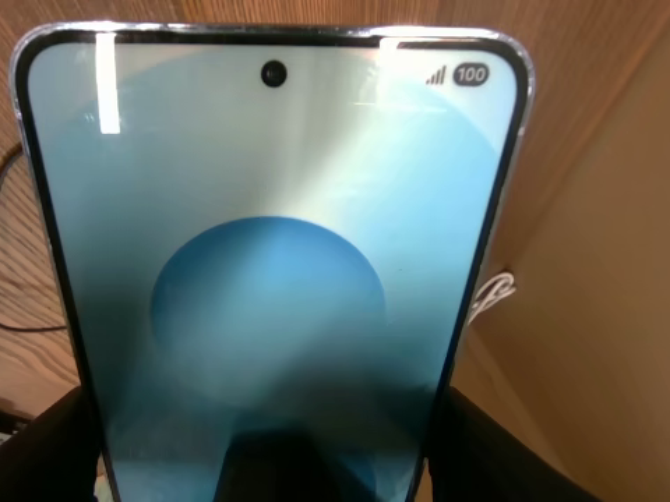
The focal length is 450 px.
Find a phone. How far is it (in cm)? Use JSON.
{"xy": [270, 162], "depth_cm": 6.5}
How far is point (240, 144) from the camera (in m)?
0.064
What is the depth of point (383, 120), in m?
0.064
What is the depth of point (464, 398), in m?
0.086
